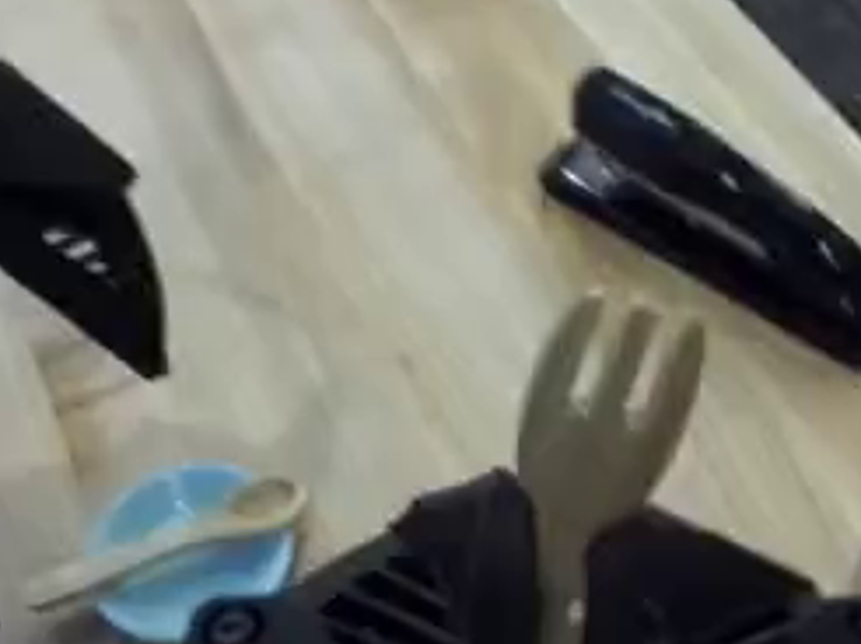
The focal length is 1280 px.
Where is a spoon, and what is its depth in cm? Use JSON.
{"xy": [264, 509], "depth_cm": 50.0}
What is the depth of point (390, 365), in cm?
56.1
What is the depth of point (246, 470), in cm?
52.8
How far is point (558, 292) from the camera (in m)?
0.59
